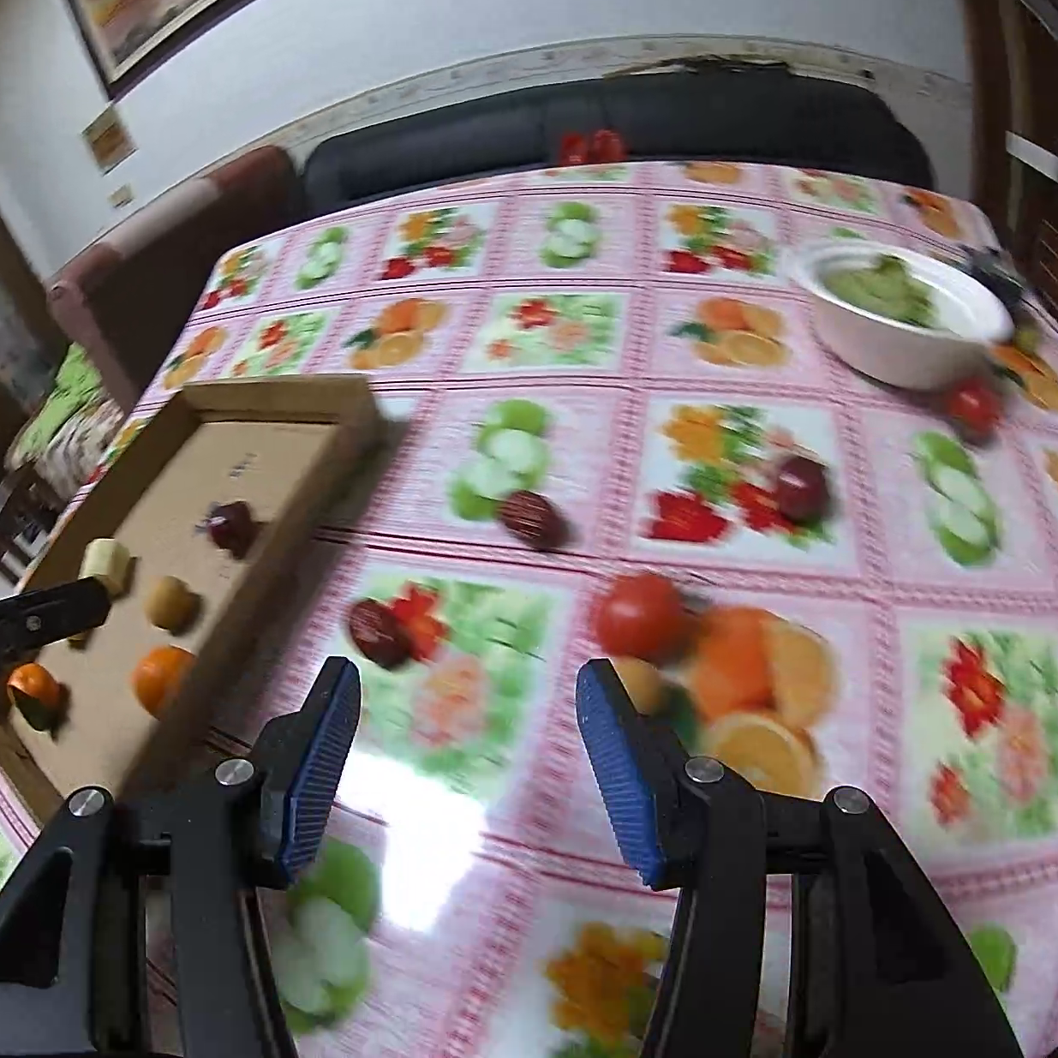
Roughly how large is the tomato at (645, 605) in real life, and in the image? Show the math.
True size ≈ 3.0 cm
Edges: (636, 656), (651, 572)
Size in pixels = √((651 − 636)² + (656 − 572)²) = 85 px
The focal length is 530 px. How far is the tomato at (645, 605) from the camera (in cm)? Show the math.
Distance = focal length × true size ÷ size in pixels = 530 × 3.0 ÷ 85 = 18.7 cm
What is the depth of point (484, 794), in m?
0.172
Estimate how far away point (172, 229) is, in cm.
112.8
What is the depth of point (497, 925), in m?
0.139
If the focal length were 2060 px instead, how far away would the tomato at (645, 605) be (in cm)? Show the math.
Distance = focal length × true size ÷ size in pixels = 2060 × 3.0 ÷ 85 = 72.7 cm
